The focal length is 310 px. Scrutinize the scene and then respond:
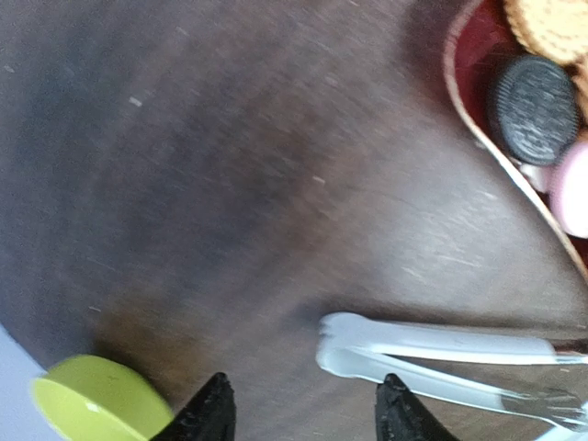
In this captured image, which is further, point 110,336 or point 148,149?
point 110,336

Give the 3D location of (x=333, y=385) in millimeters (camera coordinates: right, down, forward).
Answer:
(19, 92, 167)

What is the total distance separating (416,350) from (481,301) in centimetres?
4.5

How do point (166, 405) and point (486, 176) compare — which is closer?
point (486, 176)

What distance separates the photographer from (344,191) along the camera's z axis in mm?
127

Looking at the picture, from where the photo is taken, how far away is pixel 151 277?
15.1 centimetres

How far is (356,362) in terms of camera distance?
130mm

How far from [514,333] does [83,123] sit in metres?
0.263

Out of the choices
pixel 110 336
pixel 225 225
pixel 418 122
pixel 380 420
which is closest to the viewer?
pixel 380 420

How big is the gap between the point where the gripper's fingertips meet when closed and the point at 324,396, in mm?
94

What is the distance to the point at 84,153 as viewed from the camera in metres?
0.129

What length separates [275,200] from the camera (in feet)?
0.428

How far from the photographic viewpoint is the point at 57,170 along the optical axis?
0.437ft

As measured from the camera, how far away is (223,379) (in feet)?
0.288

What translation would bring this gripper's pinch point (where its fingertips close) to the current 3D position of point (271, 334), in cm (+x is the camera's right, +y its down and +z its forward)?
(-1.7, 0.2, 6.3)

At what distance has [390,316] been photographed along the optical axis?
14.7 cm

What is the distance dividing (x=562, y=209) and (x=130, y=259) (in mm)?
209

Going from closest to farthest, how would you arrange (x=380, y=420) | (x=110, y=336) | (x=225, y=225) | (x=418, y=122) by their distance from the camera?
1. (x=380, y=420)
2. (x=418, y=122)
3. (x=225, y=225)
4. (x=110, y=336)

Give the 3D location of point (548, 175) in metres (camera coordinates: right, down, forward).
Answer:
(0.108, -0.024, 0.105)

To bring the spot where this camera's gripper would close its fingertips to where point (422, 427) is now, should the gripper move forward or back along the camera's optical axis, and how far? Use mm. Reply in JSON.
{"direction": "back", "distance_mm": 33}

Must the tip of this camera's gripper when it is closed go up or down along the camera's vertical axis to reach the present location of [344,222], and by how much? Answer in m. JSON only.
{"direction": "up", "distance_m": 0.056}

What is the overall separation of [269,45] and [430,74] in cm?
6.5

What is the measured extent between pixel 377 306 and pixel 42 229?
20.4cm

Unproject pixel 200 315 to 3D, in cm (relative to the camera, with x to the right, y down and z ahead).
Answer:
(-5.4, 4.6, 15.6)

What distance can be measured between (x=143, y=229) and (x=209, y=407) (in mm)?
100

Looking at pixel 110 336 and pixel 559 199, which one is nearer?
pixel 559 199

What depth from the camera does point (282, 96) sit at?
115 mm
